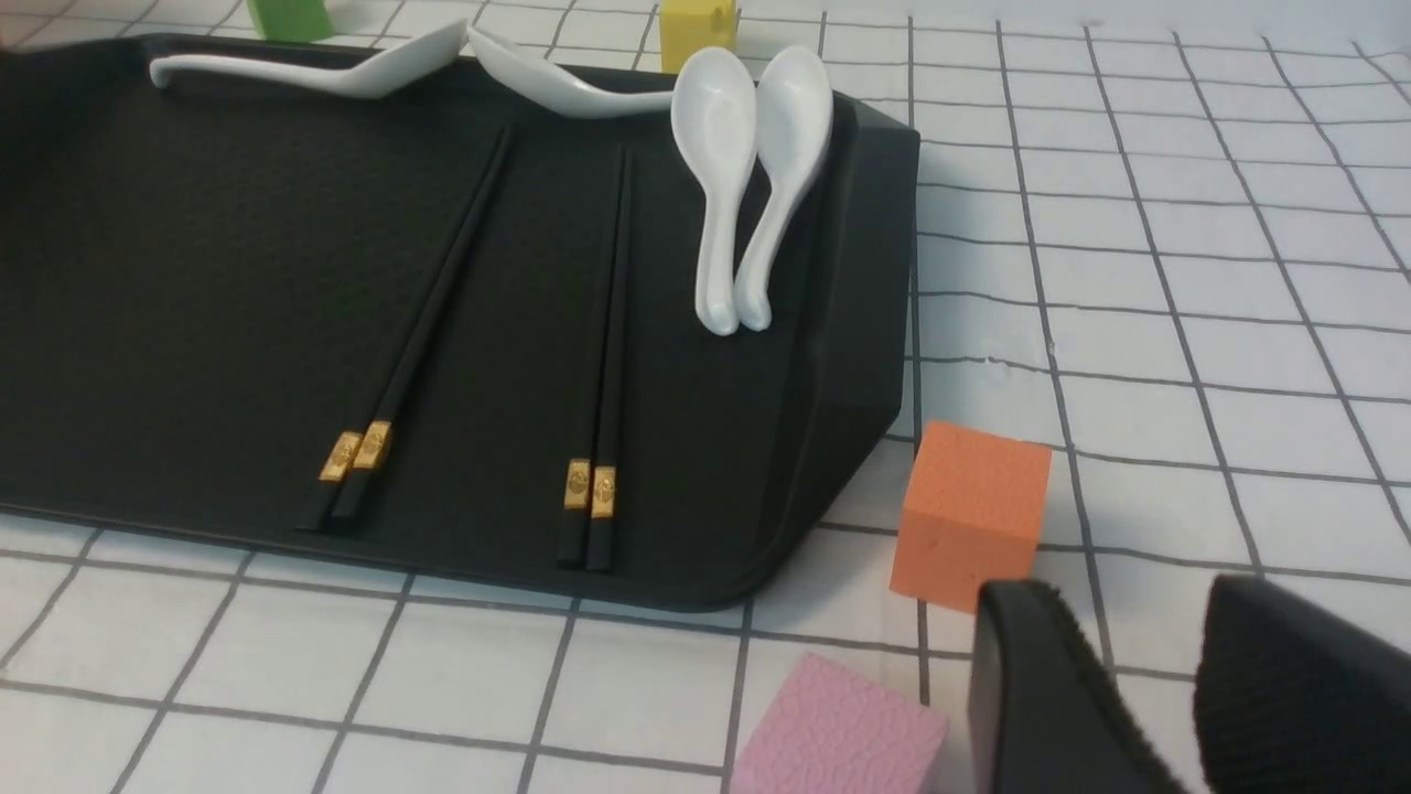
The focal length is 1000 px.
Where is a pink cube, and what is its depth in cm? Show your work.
Location: (837, 728)
Edge pixels: (757, 724), (947, 724)
Size in the image = 947 - 757 = 190 px
Actual size ≈ 4.0 cm
Distance from the camera = focal length * actual size / size in the image = 1000 * 4.0 / 190 = 21.1 cm
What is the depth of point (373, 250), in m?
0.391
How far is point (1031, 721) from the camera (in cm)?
8.5
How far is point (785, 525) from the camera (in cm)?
27.6
